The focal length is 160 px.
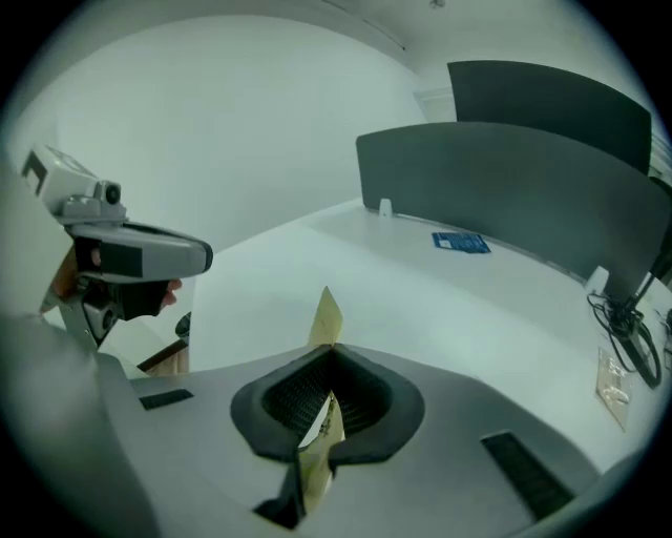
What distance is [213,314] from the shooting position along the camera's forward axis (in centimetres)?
24.6

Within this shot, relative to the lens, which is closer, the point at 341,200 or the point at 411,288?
the point at 411,288

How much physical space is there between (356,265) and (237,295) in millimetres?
240

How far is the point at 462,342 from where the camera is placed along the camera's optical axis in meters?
0.144

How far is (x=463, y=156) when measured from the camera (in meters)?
0.242

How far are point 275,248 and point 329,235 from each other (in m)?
0.154

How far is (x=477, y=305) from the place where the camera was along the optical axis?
0.176 meters

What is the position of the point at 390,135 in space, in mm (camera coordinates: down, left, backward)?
(-357, -150, -341)

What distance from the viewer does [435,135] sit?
261mm

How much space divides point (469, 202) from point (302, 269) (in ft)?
1.331

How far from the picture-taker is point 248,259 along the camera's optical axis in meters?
0.403

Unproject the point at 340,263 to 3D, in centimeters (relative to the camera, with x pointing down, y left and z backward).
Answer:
(-0.8, -1.3, -31.5)

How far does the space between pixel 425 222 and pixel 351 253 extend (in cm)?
26.4

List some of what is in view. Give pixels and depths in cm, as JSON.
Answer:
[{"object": "yellow paper scrap", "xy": [327, 312], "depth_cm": 12.5}]

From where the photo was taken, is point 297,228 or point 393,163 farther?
point 297,228

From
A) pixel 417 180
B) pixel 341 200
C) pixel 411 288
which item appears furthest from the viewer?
pixel 341 200

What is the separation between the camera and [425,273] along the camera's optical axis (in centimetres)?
24.8

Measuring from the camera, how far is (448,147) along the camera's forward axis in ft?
0.839
